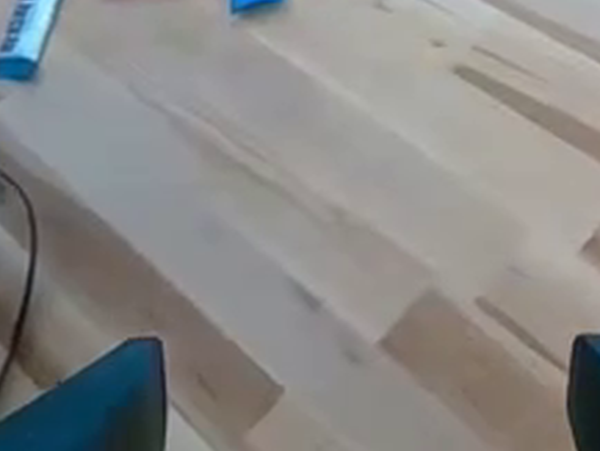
which nearer point (338, 333) or point (120, 391):
point (120, 391)
straight-line distance point (432, 100) to point (416, 214):
6.4 cm
Distance (point (128, 153), point (587, 1)):
26.4 cm
farther item, point (416, 214) vs point (128, 153):
point (128, 153)
